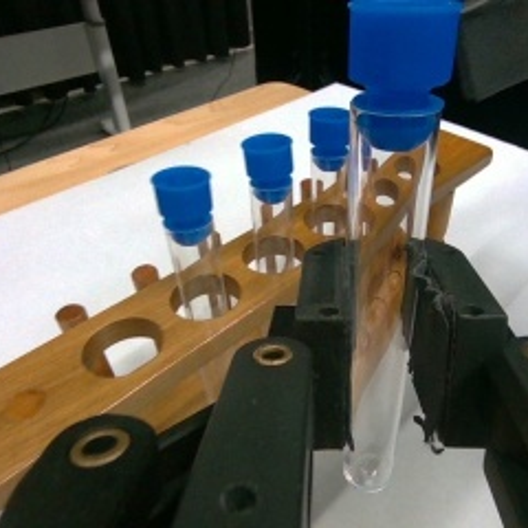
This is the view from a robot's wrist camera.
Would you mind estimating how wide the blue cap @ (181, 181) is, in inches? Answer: It's about 0.6 inches across.
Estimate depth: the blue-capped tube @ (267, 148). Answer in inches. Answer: Estimated at 5.9 inches.
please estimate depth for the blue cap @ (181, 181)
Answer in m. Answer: 0.134 metres from the camera.
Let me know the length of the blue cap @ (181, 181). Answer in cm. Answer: Looks like 2.2 centimetres.
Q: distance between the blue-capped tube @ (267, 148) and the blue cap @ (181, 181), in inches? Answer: Just about 1.2 inches.
